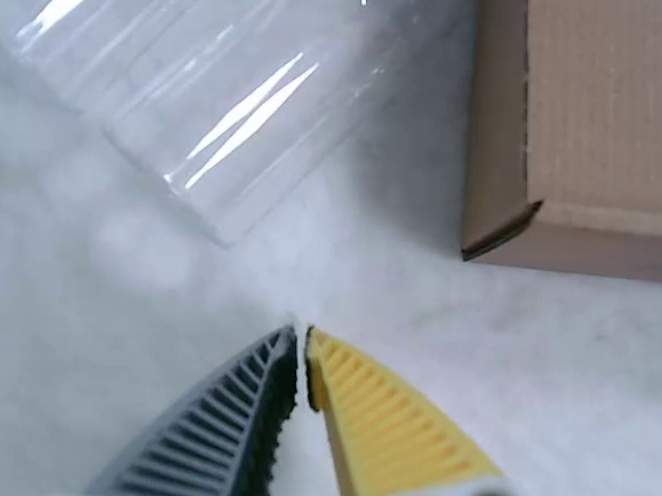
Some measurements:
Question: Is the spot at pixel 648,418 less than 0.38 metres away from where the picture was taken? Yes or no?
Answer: yes

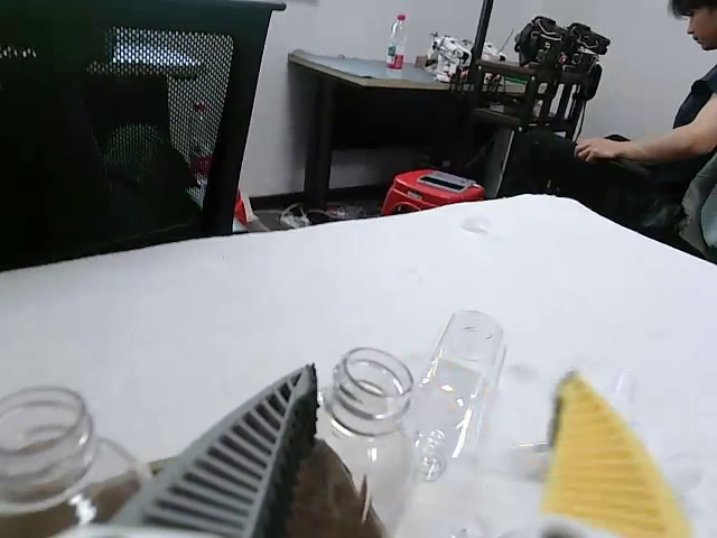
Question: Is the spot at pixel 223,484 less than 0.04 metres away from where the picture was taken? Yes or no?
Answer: no

